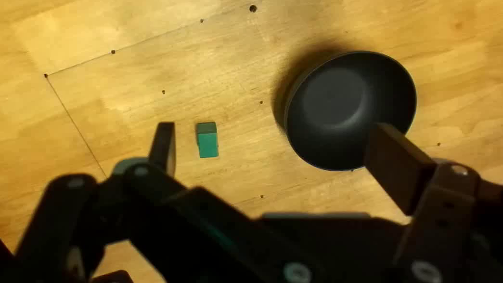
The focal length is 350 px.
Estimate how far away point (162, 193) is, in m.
0.10
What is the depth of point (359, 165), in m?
0.53
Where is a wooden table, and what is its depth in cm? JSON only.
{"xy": [131, 2], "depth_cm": 47.1}
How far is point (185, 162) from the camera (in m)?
0.58
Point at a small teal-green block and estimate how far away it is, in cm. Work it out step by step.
Pixel: (208, 141)
Edges: (205, 122), (208, 157)
Size in the image = √((208 - 205)² + (157 - 122)²) = 35 px
Actual size ≈ 5.4 cm
Distance = focal length × actual size / size in the image = 350 × 5.4 / 35 = 54.0 cm
